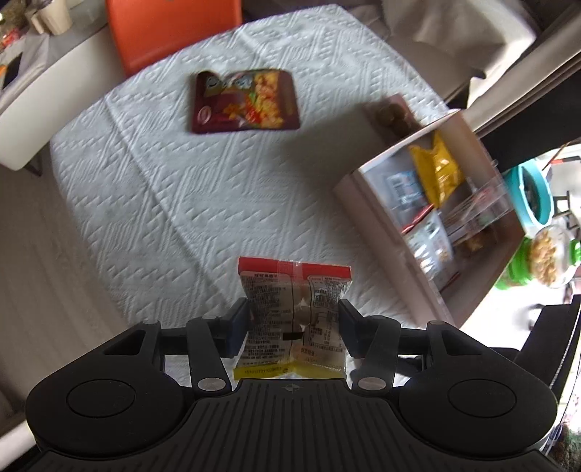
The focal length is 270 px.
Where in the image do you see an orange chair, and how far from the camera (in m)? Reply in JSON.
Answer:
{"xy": [170, 28], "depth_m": 0.468}

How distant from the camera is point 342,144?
1.030 feet

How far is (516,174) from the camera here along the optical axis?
921 millimetres

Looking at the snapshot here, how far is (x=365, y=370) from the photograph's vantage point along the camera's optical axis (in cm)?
6.8

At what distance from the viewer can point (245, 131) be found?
0.971 ft

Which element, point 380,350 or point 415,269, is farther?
point 415,269

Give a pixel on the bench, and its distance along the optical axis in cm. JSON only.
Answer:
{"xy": [203, 203], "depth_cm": 27.8}

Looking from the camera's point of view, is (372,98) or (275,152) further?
(372,98)

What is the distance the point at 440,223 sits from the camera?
290 millimetres

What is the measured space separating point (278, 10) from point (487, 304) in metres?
1.069

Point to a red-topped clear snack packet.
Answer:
(294, 309)

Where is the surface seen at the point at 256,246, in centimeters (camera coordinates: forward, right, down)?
(28.0, -3.7, 0.6)

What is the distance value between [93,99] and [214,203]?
76.9 cm

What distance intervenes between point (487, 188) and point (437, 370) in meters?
0.296

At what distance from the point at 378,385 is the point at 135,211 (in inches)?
11.38

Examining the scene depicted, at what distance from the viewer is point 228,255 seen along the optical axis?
0.274 m

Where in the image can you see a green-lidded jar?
[545, 257]

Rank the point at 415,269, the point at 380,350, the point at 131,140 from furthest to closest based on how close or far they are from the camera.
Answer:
the point at 131,140
the point at 415,269
the point at 380,350

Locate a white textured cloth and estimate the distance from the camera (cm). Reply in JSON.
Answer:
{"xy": [225, 181], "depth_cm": 28.5}

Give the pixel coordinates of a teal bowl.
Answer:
(537, 196)

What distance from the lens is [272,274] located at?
0.493 feet

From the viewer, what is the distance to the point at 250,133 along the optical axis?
0.973 feet

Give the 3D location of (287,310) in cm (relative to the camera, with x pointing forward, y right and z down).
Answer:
(14.1, -0.2, 3.7)
